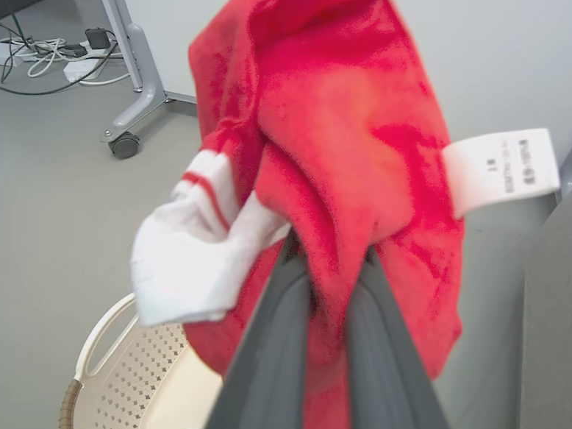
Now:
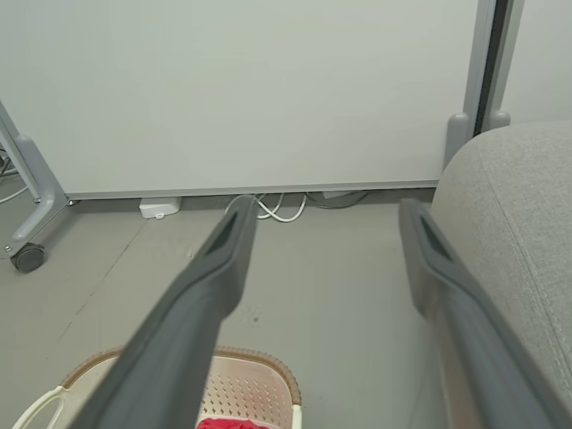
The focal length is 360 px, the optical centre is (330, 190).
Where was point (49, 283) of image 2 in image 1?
[139, 175]
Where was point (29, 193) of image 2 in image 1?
[130, 80]
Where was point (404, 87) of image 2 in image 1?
[556, 57]
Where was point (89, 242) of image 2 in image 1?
[179, 144]
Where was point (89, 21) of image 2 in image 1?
out of view
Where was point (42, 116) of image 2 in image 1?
[156, 7]
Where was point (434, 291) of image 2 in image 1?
on the gripper
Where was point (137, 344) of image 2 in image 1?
on the gripper
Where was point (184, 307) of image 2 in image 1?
on the gripper
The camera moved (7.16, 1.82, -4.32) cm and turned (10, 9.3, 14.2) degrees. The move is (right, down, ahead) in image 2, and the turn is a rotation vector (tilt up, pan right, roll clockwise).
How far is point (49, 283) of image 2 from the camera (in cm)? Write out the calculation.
In image 1: (139, 175)
Lens distortion: too large to triangulate
Depth by eye ≈ 73.4 cm
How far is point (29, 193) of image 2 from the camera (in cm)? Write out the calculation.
In image 1: (130, 80)
Lens distortion: too large to triangulate
Depth by eye ≈ 102.9 cm
